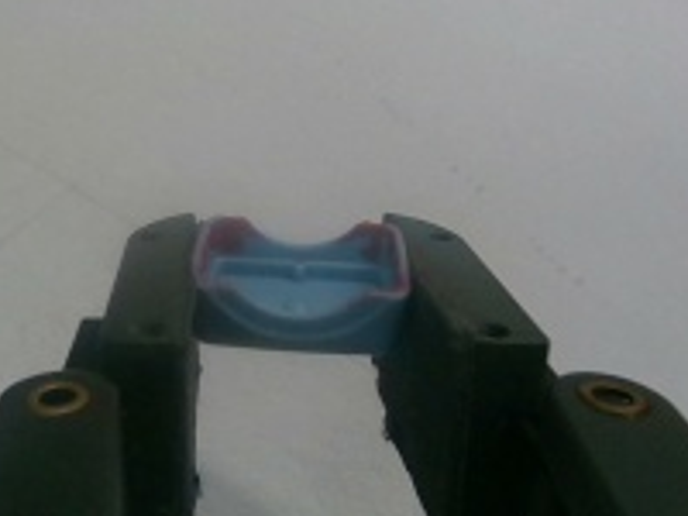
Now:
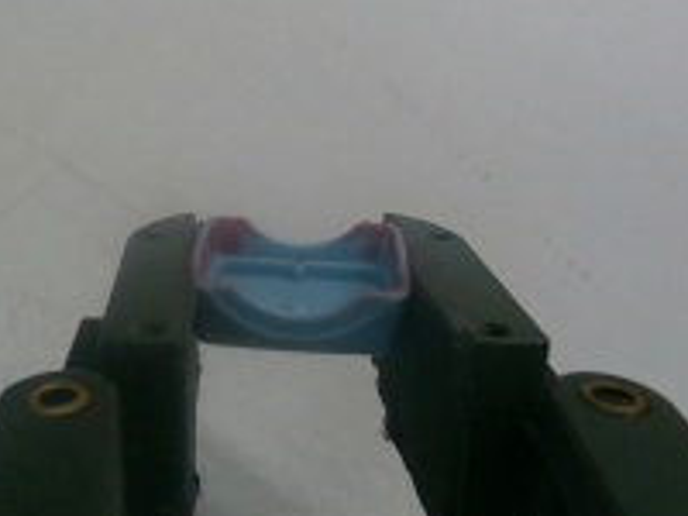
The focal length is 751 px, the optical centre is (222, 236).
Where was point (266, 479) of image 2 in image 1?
[266, 483]
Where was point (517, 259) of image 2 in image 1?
[511, 267]
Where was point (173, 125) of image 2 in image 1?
[175, 146]
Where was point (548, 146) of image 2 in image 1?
[541, 157]
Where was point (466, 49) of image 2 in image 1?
[460, 65]
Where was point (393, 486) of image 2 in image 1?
[389, 488]
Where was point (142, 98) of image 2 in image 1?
[146, 120]
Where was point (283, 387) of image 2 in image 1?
[283, 394]
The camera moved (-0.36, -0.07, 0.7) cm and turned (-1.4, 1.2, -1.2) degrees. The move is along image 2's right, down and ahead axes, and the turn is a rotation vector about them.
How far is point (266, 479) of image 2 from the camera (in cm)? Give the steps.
In image 1: (266, 483)
Lens distortion: small
With the camera's turn undone = (266, 483) rotated by (1.4, -1.2, 1.2) degrees = (245, 463)
Disparity in x = 245 - 266 = -21 px
Pixels from centre = 245 - 222 = 23 px
Depth = (focal length × move right - pixels from centre × move ahead) / disparity = (751 × (-0.36) - 23 × 0.7) / (-21) = (-270.36 - 16.1) / (-21) = -286.46 / (-21) = 13.6 cm
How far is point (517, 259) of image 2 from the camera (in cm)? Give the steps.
In image 1: (511, 267)
Lens distortion: small
With the camera's turn undone = (511, 267) rotated by (1.4, -1.2, 1.2) degrees = (492, 254)
Disparity in x = 492 - 517 = -25 px
Pixels from centre = 492 - 222 = 270 px
Depth = (focal length × move right - pixels from centre × move ahead) / disparity = (751 × (-0.36) - 270 × 0.7) / (-25) = (-270.36 - 189) / (-25) = -459.36 / (-25) = 18.4 cm
